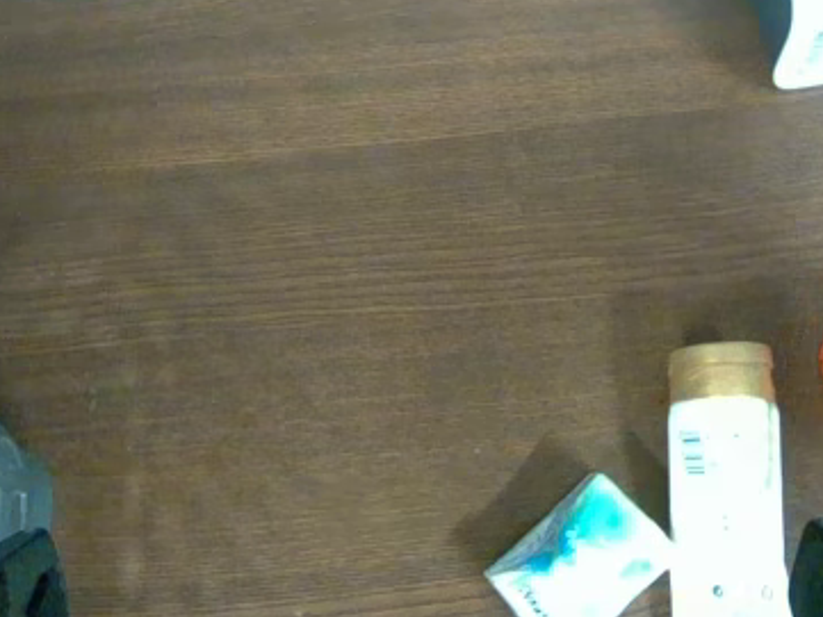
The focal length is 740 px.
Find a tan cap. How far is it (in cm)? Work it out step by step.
Pixel: (716, 369)
Endpoints: (669, 372), (771, 372)
Apparent span = 771 - 669 = 102 px
True span ~ 4.7 cm
Depth = focal length * true span / apparent span = 740 * 4.7 / 102 = 34.1 cm
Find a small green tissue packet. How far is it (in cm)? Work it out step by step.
Pixel: (591, 556)
Endpoints: (538, 525), (620, 611)
Apparent span = sqrt((620 - 538)**2 + (611 - 525)**2) = 119 px
True span ~ 5.2 cm
Depth = focal length * true span / apparent span = 740 * 5.2 / 119 = 32.3 cm
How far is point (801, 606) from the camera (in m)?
0.092
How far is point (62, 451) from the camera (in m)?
0.400
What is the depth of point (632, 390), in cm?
38.9
